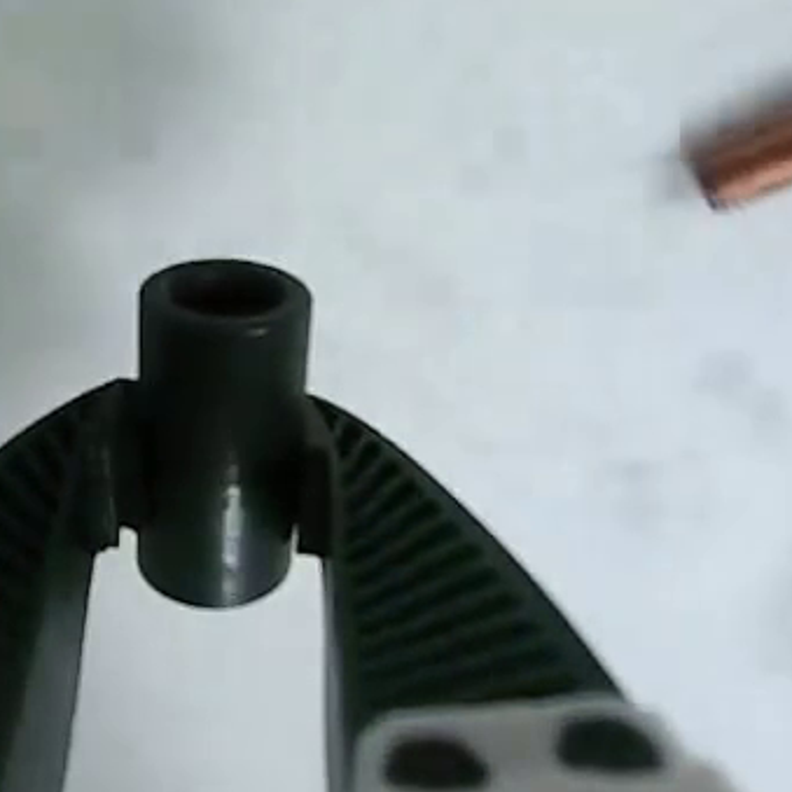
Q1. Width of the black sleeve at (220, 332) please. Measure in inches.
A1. Roughly 0.8 inches.

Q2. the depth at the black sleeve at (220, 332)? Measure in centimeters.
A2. Depth: 11.2 centimeters.

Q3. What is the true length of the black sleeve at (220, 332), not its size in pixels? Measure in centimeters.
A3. I make the black sleeve at (220, 332) about 4.1 centimeters.

